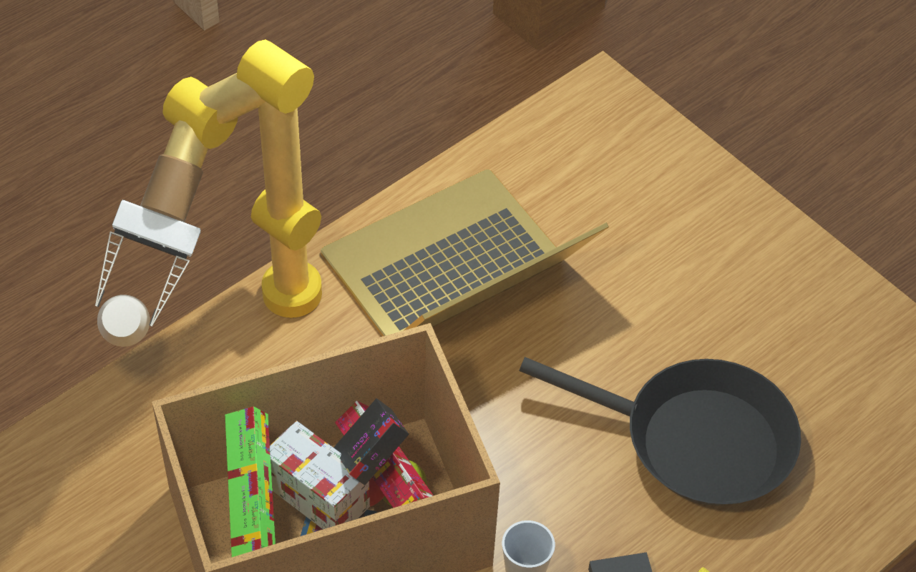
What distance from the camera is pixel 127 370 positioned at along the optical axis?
260.4cm

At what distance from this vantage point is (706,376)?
2596 millimetres

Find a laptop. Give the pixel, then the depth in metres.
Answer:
[444,254], 2.730 metres

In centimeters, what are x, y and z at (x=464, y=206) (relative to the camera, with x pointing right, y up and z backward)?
(1.1, 12.2, -278.8)

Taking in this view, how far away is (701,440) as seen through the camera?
2.553 meters

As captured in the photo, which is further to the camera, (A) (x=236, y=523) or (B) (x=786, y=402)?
(B) (x=786, y=402)

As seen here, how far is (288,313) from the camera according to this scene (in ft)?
8.708

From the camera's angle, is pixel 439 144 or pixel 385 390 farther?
pixel 439 144

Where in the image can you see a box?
(371,441)

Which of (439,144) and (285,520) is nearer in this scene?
(285,520)

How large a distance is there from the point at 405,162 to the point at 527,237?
1.140 metres

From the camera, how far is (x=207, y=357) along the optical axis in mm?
2621

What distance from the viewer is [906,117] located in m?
3.973

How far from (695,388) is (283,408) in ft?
1.989

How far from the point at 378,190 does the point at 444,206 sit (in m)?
1.034

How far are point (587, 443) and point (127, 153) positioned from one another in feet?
5.440

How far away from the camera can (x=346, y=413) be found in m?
2.410

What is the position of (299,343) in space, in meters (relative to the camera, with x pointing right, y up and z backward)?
(-0.232, -0.084, -2.640)

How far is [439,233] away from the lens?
275.5cm
